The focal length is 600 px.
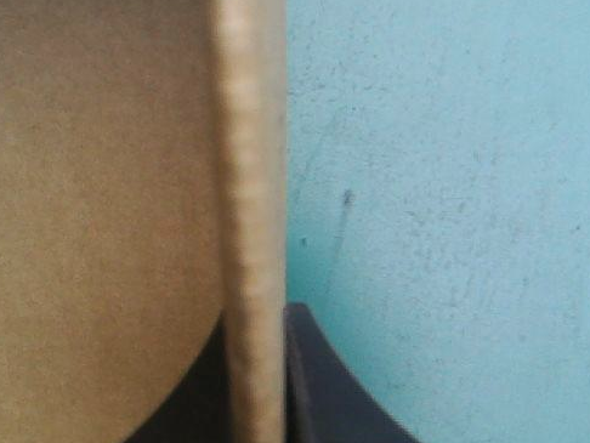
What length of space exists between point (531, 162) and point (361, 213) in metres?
0.105

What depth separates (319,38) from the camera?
1.288 ft

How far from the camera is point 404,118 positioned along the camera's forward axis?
381 millimetres

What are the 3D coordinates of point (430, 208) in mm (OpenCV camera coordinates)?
(82, -8, 370)

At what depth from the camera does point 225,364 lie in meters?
0.094

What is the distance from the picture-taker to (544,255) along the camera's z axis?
36.1 cm

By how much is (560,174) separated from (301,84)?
0.541ft

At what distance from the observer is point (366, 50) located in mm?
389

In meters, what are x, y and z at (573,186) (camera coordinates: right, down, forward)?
(0.163, -0.021, 0.365)

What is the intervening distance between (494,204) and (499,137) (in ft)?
0.136

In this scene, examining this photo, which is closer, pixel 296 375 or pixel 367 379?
pixel 296 375

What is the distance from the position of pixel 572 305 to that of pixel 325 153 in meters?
0.165

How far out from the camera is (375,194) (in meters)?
0.375

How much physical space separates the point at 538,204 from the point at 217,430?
1.076ft

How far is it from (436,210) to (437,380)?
0.098 metres

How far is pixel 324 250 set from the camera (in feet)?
1.220

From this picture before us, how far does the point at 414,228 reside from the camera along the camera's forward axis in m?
0.369

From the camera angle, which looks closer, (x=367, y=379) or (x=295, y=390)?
(x=295, y=390)

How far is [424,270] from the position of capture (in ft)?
1.197

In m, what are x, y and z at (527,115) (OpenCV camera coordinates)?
(0.141, -0.065, 0.374)

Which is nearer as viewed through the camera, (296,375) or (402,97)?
(296,375)
